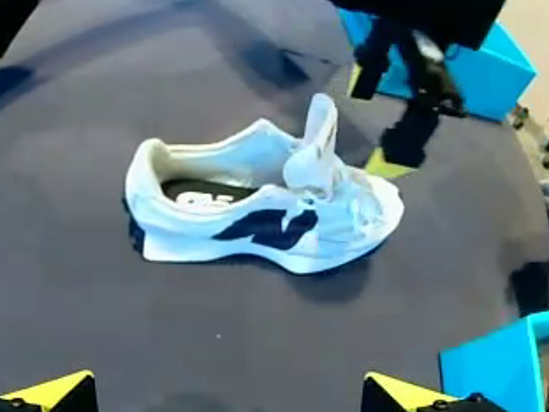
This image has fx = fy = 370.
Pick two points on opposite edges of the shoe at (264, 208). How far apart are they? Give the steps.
Real size ≈ 14.0 cm
Edges: (243, 130), (280, 264)
Size in pixels = √((280 - 243)² + (264 - 130)²) = 139 px
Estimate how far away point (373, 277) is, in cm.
39.0
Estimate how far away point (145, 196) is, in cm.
30.5
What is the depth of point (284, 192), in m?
0.31
